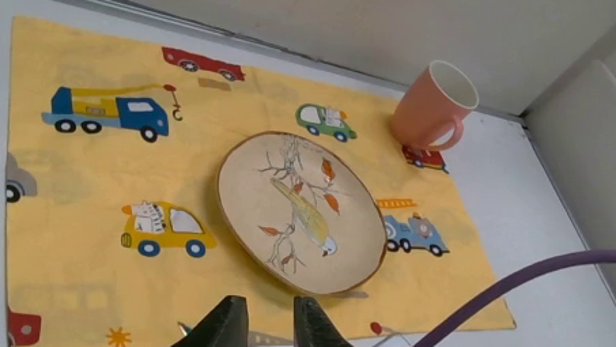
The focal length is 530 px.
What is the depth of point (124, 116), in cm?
52.7
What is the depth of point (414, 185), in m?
0.702
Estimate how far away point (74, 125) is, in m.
0.494
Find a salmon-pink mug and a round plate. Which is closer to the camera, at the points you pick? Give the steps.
Salmon-pink mug: pixel (434, 109), depth: about 67.6 cm
Round plate: pixel (298, 208), depth: about 57.0 cm
Depths: 57.0 < 67.6
Closer to the camera: round plate
